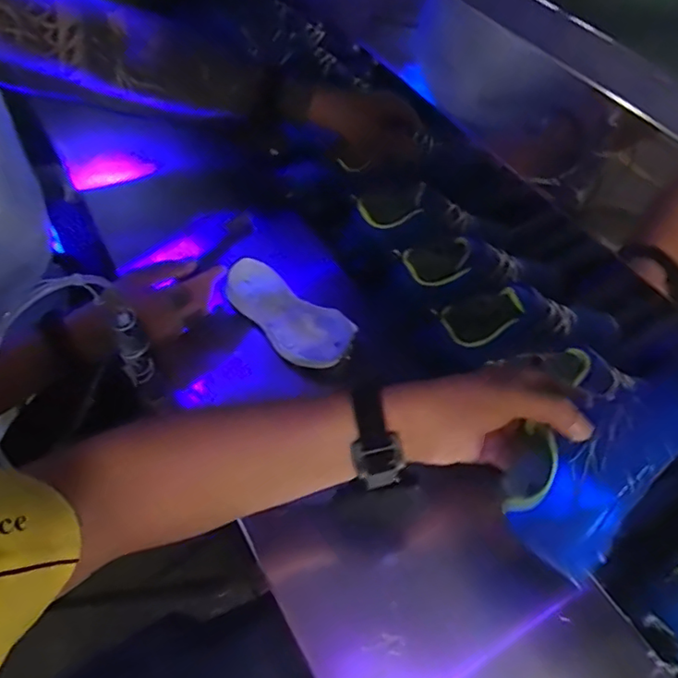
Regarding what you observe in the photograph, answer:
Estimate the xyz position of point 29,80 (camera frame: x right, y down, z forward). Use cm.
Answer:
(-37.2, -31.0, 67.4)

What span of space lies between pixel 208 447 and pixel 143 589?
0.874 metres

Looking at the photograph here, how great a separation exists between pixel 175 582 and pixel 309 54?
39.42 inches

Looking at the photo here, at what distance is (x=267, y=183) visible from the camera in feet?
2.752

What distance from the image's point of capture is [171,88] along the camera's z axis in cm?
67.6

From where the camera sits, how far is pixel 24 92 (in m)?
0.706

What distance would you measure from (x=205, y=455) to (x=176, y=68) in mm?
490

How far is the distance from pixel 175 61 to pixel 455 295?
1.383 feet

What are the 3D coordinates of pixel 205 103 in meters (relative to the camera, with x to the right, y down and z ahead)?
(-0.169, -0.297, 0.709)

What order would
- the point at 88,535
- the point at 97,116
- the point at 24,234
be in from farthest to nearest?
the point at 97,116, the point at 24,234, the point at 88,535

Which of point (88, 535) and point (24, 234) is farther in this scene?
point (24, 234)

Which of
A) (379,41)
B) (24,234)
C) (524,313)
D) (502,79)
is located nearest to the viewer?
(524,313)

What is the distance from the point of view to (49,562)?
0.980 ft

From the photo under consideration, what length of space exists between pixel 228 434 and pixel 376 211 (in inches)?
15.45

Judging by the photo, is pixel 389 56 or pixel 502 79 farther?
pixel 389 56

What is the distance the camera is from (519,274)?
657 millimetres

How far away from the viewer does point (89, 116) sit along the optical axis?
75.7cm

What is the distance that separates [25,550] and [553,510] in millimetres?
320

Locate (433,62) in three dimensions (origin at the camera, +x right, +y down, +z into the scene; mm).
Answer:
(156, -456, 926)

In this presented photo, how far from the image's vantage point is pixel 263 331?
62.1 cm

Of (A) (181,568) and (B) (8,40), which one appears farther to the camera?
(A) (181,568)

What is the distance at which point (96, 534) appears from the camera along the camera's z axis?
0.363m

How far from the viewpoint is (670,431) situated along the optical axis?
37.5 centimetres
